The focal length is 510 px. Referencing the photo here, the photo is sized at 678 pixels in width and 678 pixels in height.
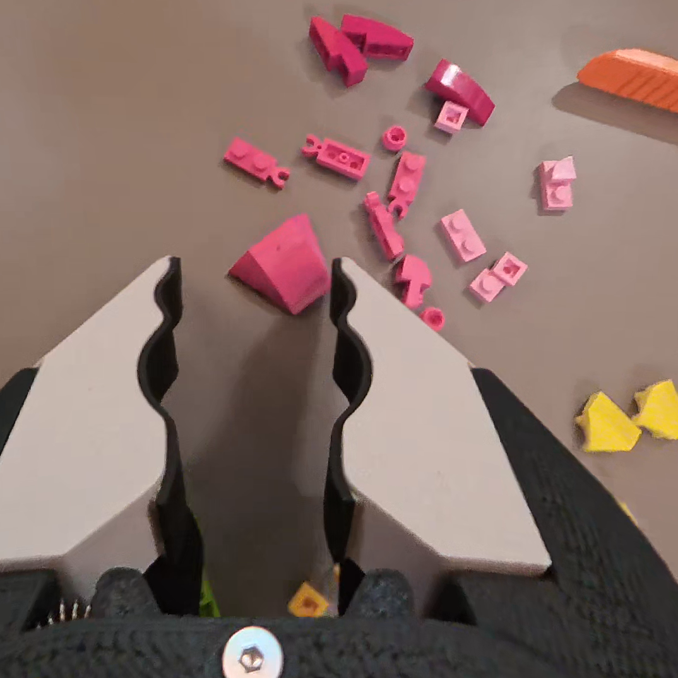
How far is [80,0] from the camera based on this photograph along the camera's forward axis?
0.16 metres

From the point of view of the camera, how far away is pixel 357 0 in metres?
0.18

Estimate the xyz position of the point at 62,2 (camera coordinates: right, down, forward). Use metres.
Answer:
(-0.098, -0.118, 0.157)

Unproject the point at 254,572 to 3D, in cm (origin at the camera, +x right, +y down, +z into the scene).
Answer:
(-2.6, 6.6, 14.7)

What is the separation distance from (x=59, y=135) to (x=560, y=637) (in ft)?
0.58

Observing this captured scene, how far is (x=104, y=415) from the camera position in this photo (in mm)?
79

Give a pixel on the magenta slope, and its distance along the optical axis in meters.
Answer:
(285, 266), 0.153 meters

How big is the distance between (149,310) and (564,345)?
5.13 inches

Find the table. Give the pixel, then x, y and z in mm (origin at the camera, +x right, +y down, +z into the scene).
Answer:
(45, 127), at (-99, -70, 151)

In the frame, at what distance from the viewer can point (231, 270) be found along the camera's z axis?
6.10 inches

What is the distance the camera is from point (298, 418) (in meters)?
0.15

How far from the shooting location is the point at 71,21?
0.16 metres

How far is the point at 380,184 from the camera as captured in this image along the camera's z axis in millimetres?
171

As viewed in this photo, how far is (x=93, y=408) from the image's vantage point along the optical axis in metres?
0.08
